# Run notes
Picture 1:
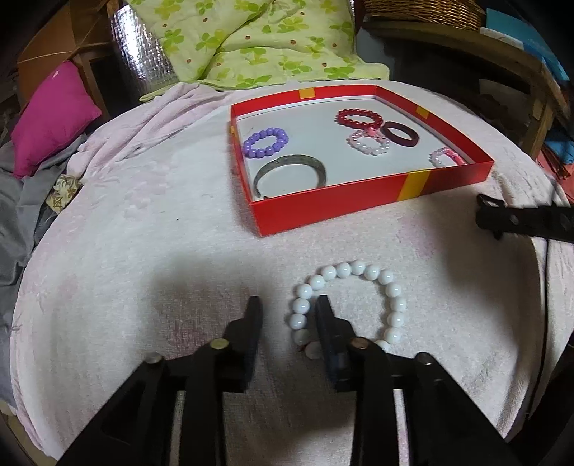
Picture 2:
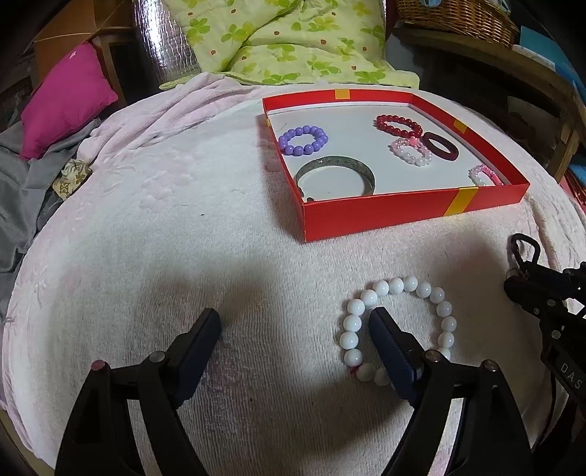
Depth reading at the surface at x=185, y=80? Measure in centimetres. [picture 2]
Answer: Depth: 45.4 cm.
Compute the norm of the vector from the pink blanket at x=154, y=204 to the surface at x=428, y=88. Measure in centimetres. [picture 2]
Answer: About 120.4 cm apart.
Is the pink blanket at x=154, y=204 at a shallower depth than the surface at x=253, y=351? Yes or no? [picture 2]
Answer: No.
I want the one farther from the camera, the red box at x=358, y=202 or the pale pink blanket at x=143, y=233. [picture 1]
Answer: That's the pale pink blanket.
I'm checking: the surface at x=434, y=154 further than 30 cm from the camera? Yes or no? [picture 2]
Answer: No.
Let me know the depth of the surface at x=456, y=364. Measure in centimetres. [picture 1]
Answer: That's 8.6 cm.
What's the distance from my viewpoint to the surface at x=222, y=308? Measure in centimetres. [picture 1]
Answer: About 12.9 cm from the camera.
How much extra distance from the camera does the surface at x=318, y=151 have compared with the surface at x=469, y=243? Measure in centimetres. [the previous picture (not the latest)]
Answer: It's 7.9 cm deeper.
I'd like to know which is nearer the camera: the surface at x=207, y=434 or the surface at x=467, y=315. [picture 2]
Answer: Should be the surface at x=207, y=434.
